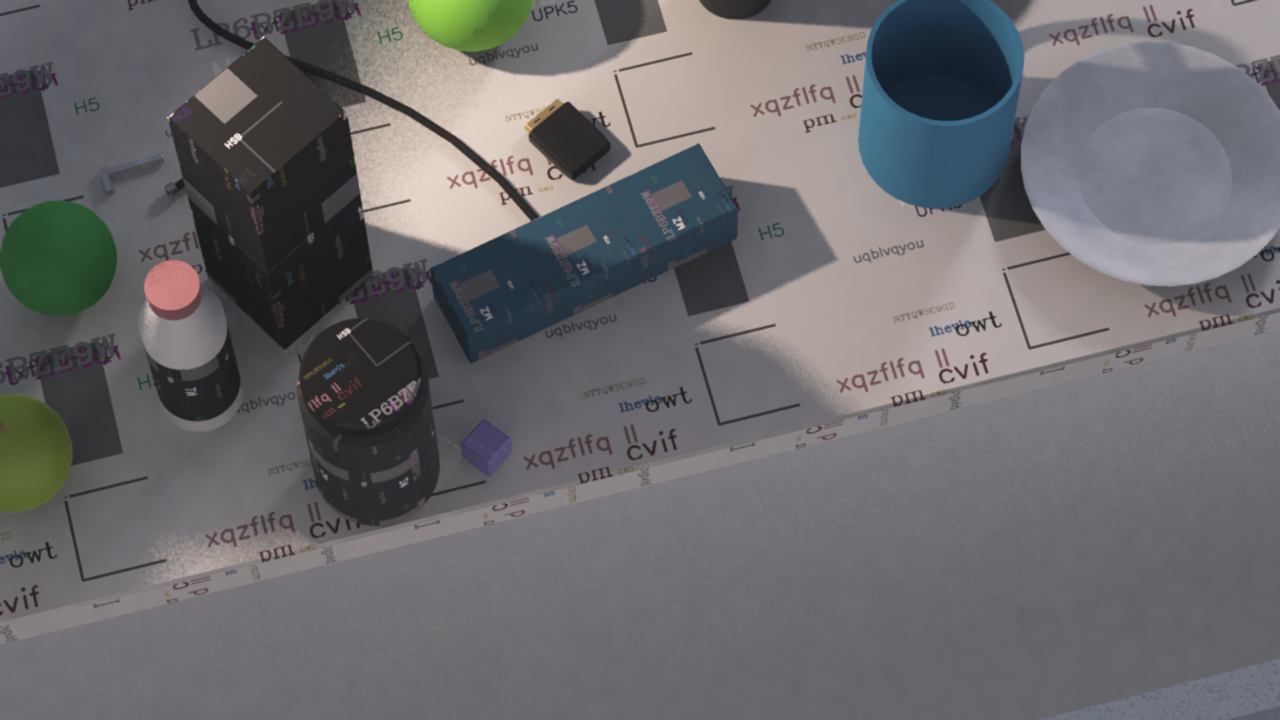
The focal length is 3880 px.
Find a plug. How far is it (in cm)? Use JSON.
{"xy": [567, 138], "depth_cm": 227.8}
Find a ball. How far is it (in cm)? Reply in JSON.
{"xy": [58, 258], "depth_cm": 219.0}
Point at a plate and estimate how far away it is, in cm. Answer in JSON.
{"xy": [1155, 163], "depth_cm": 227.6}
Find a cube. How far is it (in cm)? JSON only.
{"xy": [486, 447], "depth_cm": 218.6}
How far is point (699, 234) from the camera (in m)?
2.231
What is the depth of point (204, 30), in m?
2.323
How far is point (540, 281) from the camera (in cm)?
220.8
